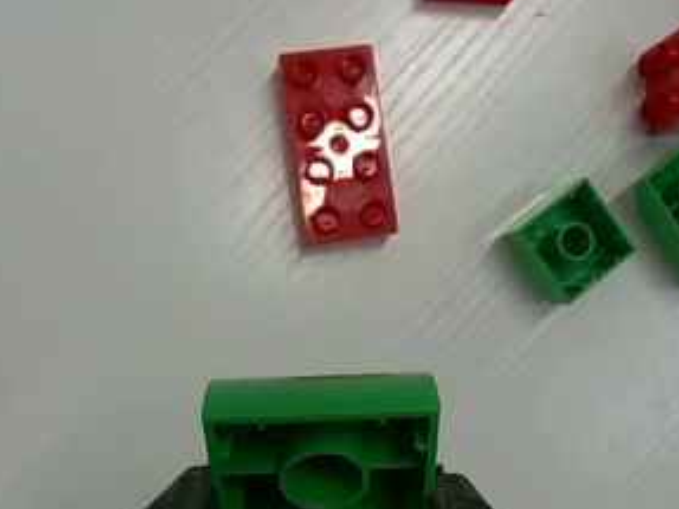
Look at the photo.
Query: Which direction, right or left in the image, do you nudge the green brick @ [322, 460] to move it farther from the dark green lego @ [576, 240]?
Result: left
Query: Does the green brick @ [322, 460] fall short of being as far from the camera as the red lego @ [332, 102]?
Result: yes
Query: To move the view from the dark green lego @ [576, 240] over to the red lego @ [332, 102], should the camera pan right or left?
Result: left
Query: Suppose the lens is sharp at the distance of the green brick @ [322, 460]. Is the red lego @ [332, 102] blurry from being in front of the focus or behind the focus?
Result: behind the focus
